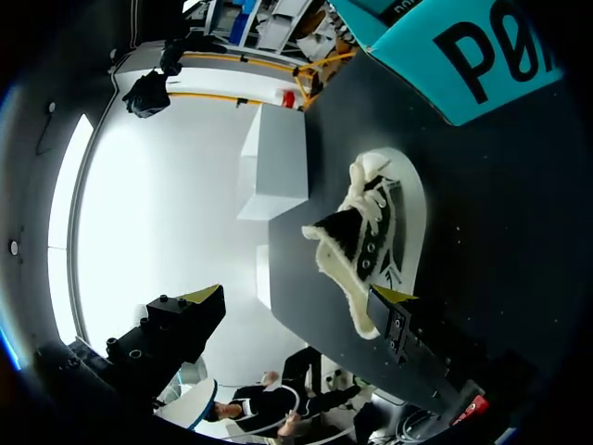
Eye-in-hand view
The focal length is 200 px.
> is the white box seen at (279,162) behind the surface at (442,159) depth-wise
Yes
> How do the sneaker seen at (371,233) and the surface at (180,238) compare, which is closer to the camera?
The sneaker seen at (371,233)
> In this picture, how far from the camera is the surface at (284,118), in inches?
20.5 in
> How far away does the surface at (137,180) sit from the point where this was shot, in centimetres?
125.6 cm
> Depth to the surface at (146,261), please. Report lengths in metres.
1.211 m
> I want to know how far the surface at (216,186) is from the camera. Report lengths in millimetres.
1548 mm
